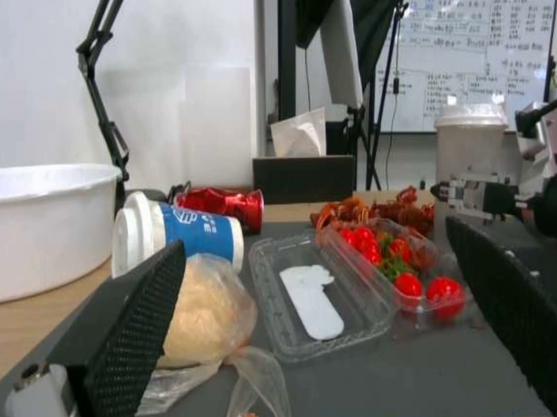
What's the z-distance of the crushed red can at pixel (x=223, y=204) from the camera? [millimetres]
493 millimetres
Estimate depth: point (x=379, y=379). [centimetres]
22.9 centimetres
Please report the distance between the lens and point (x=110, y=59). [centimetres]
75.5 centimetres
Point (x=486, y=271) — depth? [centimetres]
9.6 centimetres
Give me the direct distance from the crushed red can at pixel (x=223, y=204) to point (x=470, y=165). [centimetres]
34.7 centimetres
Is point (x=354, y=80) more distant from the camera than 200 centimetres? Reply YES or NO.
NO
